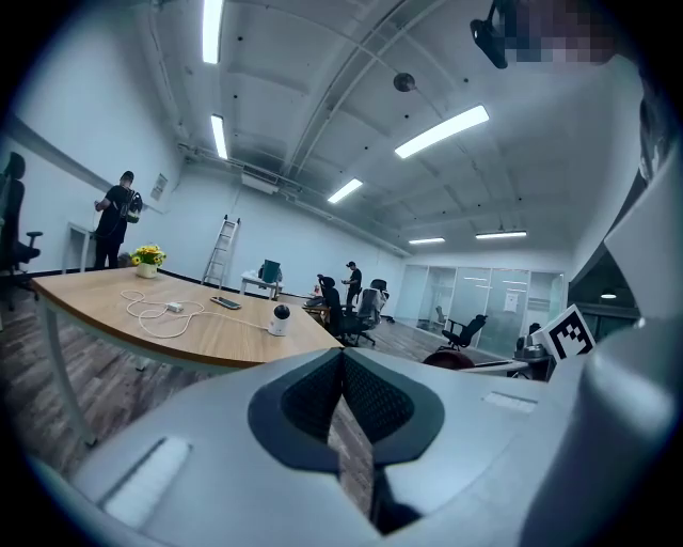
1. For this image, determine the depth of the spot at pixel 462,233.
478.0 centimetres
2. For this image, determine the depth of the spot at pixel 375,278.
594.0 centimetres
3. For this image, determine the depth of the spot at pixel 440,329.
453.5 centimetres
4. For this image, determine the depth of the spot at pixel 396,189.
394.1 centimetres
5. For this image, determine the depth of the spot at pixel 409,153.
181.3 centimetres
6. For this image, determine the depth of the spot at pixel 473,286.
411.1 centimetres
